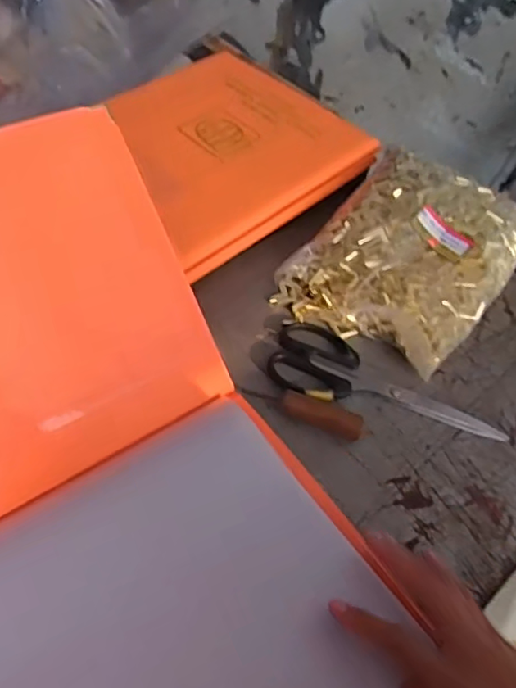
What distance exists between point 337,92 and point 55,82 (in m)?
0.834

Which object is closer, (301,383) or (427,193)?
(301,383)

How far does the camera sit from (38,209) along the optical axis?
41.2cm

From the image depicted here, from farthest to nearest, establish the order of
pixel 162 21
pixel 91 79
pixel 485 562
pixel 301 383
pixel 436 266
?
1. pixel 162 21
2. pixel 91 79
3. pixel 436 266
4. pixel 301 383
5. pixel 485 562

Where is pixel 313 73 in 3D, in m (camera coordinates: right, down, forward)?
(0.114, -0.602, 1.308)

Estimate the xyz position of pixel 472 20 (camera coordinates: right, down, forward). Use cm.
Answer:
(34.6, -53.4, 100.8)

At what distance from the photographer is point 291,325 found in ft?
1.671

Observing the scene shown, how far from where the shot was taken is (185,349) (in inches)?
17.25

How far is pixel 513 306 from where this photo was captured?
0.569 m

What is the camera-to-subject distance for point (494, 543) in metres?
0.418

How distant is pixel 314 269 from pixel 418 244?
9.7 cm

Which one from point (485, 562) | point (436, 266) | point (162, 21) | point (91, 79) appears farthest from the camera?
point (162, 21)

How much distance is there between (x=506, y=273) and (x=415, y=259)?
8.4cm

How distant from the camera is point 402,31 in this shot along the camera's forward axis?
1.117 m

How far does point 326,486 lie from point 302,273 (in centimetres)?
20.9

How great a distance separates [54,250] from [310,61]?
107.4 cm

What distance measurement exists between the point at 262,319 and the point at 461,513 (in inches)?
8.79

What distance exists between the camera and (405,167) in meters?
0.590

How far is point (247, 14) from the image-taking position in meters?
1.393

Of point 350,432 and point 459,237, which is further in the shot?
point 459,237

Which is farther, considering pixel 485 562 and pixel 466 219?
pixel 466 219

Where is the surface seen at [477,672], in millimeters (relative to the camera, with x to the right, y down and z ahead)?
(117, 179, 311)

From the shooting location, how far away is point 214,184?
54.3 centimetres
